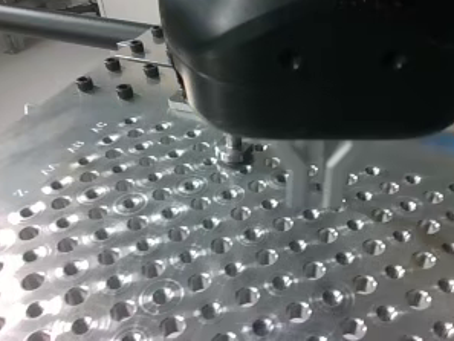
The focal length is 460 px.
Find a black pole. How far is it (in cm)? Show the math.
Pixel: (94, 31)
Opposite edges: (47, 37), (51, 11)
Size in the image = √((51 - 47)² + (37 - 11)²) = 26 px
Physical size ≈ 2.6 cm
Distance from the camera = focal length · physical size / size in the image = 460 · 2.6 / 26 = 46.0 cm
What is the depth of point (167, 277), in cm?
18.2
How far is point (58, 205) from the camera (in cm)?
21.4
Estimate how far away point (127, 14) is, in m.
1.794
